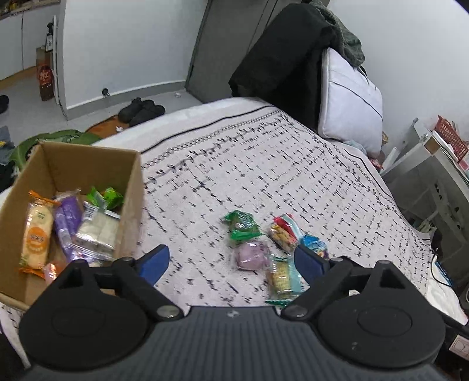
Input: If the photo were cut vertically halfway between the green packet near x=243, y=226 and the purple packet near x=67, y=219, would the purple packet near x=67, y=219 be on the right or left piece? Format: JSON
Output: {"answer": "left"}
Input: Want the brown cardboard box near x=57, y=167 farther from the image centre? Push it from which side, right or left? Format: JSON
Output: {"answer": "right"}
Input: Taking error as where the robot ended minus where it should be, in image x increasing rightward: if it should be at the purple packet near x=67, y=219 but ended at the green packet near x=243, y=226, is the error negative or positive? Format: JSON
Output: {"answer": "positive"}
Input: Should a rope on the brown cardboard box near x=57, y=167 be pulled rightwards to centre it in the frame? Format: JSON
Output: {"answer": "yes"}
